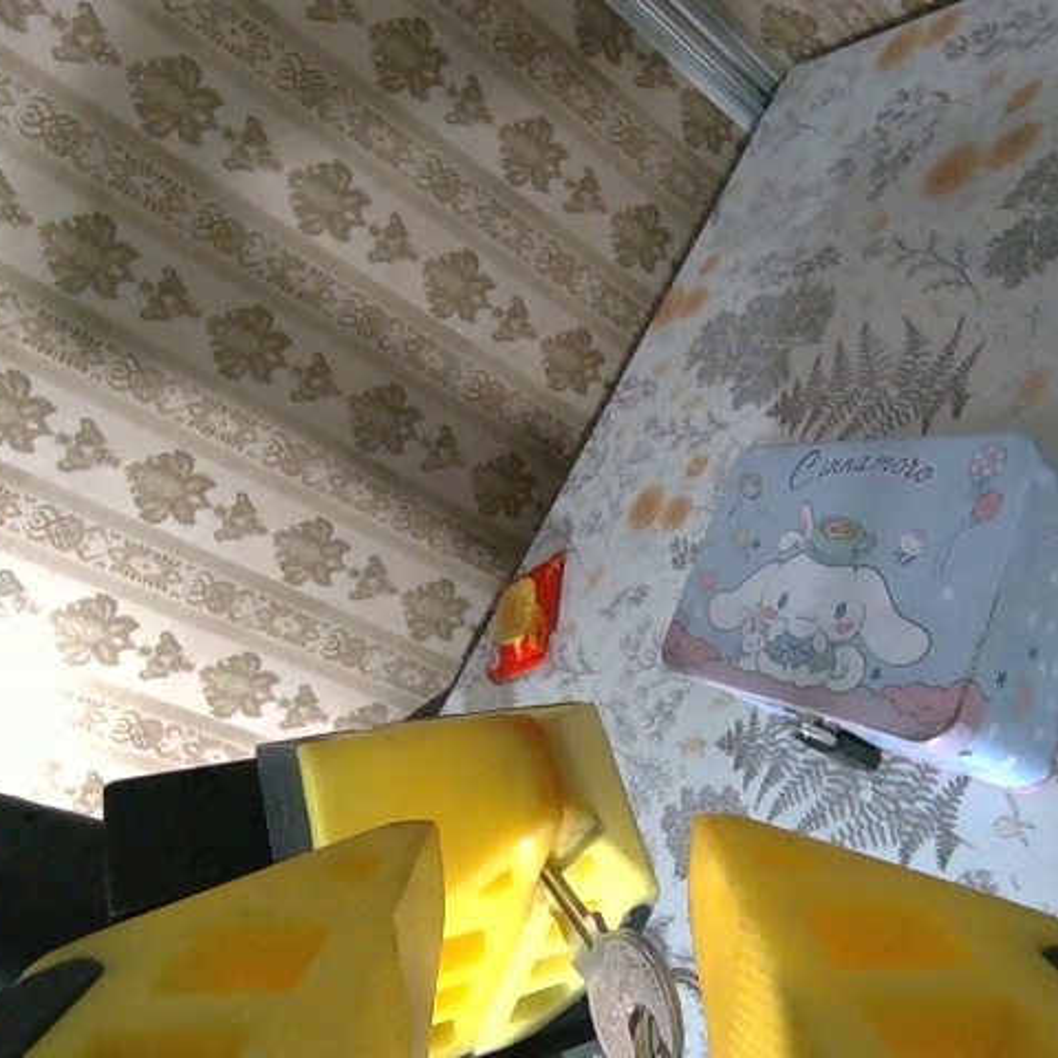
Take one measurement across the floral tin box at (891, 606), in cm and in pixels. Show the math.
True size ≈ 12.7 cm
Opposite edges: (851, 727), (947, 439)
Apparent size = √((947 - 851)² + (727 - 439)²) = 304 px
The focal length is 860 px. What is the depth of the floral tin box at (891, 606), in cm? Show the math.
Distance from the camera = focal length × true size / apparent size = 860 × 12.7 / 304 = 35.9 cm
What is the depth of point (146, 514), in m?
0.736
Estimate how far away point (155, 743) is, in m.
0.780
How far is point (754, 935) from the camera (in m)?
0.066
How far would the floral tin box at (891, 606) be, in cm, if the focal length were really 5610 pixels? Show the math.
Distance from the camera = focal length × true size / apparent size = 5610 × 12.7 / 304 = 234.4 cm
